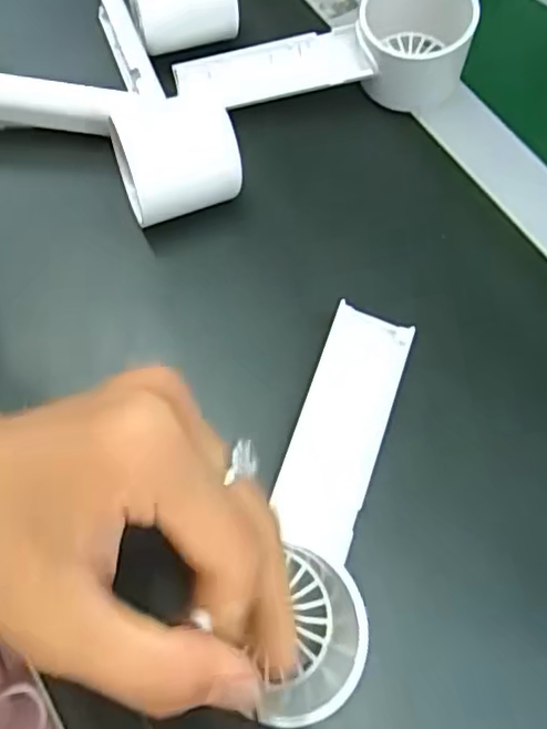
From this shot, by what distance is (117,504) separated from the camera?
16.7cm

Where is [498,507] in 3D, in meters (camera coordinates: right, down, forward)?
(0.098, 0.059, 0.339)

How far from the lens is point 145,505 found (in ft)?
0.554

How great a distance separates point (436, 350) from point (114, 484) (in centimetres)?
21.0

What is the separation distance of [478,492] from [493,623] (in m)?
0.052

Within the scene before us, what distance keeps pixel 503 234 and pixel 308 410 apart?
0.154 m

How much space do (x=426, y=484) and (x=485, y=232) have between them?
0.131m

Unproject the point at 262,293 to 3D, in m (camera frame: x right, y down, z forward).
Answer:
(-0.007, -0.039, 0.348)

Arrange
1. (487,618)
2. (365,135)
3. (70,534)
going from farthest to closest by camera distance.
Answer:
1. (365,135)
2. (487,618)
3. (70,534)

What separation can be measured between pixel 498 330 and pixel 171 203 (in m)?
0.168

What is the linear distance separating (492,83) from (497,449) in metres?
0.272

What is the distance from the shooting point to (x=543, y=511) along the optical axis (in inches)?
13.31

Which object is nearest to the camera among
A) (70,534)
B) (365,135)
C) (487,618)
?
(70,534)

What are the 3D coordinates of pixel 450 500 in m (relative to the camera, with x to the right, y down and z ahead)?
(0.077, 0.056, 0.340)

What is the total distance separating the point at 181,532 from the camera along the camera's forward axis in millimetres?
173

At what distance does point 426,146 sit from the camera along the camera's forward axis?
1.220ft

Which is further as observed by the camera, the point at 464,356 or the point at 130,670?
the point at 464,356

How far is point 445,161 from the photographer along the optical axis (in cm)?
37.2

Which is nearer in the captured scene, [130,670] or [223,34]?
[130,670]

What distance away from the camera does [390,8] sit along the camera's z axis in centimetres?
35.0

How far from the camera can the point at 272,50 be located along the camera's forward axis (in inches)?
13.94

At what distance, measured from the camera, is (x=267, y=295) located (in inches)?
13.67

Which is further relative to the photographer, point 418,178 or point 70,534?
point 418,178
